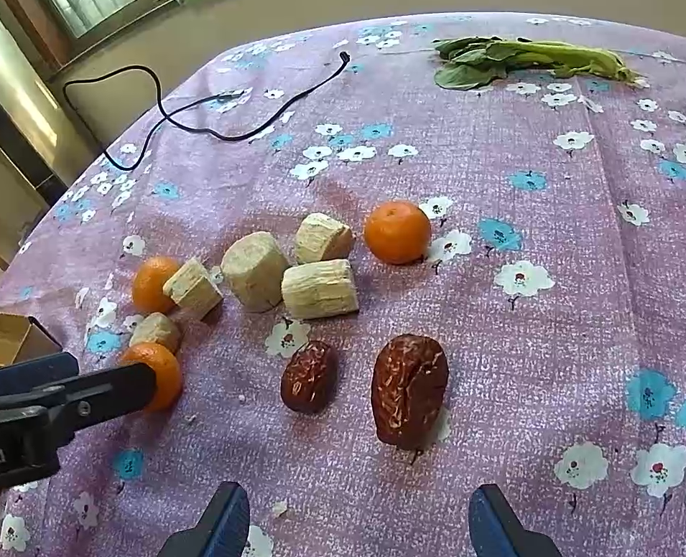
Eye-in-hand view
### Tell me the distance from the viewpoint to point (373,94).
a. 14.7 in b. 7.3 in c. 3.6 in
a. 14.7 in

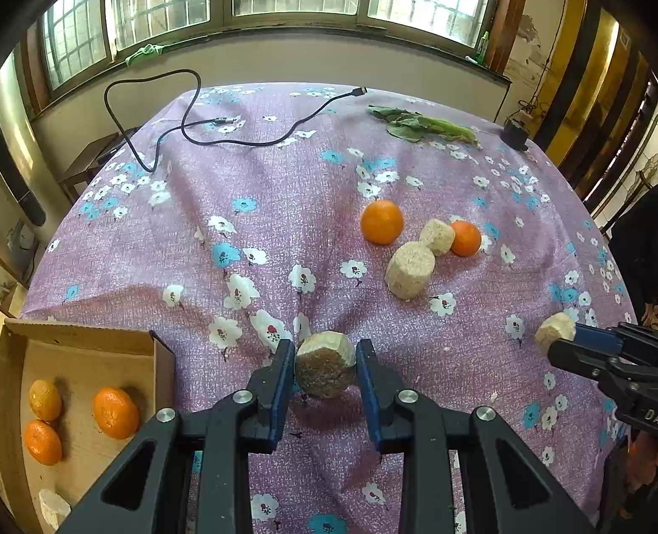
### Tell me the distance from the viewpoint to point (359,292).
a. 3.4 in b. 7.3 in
b. 7.3 in

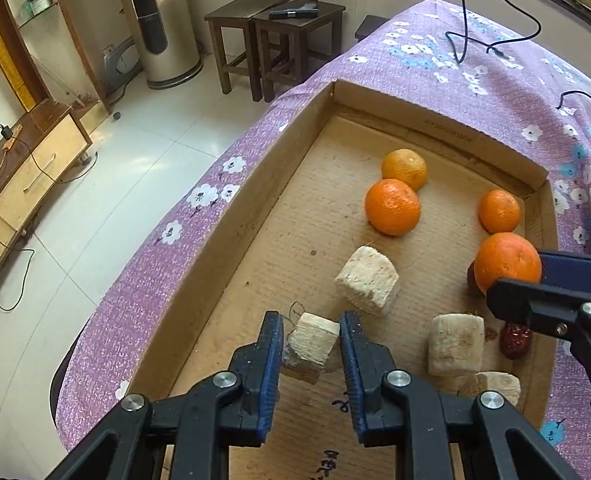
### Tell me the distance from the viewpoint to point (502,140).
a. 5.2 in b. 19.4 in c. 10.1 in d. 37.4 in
c. 10.1 in

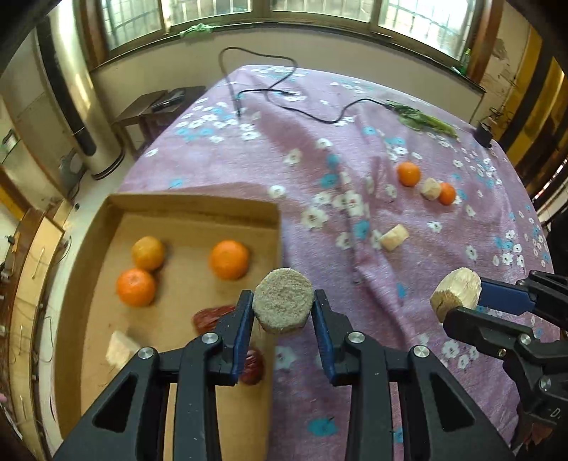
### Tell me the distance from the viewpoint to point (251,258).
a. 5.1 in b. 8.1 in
b. 8.1 in

